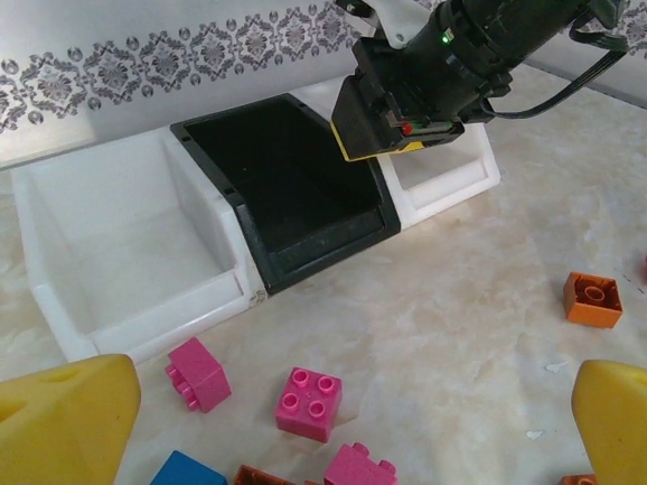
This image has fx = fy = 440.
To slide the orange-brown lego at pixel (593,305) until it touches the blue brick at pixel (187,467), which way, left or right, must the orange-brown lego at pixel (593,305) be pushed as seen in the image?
Left
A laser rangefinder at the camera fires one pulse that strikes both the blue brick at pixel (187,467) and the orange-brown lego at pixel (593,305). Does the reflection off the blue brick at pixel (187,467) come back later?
No
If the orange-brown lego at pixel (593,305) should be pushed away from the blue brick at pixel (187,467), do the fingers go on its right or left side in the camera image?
Left
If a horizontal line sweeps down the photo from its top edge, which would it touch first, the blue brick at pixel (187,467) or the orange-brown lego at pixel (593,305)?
The orange-brown lego
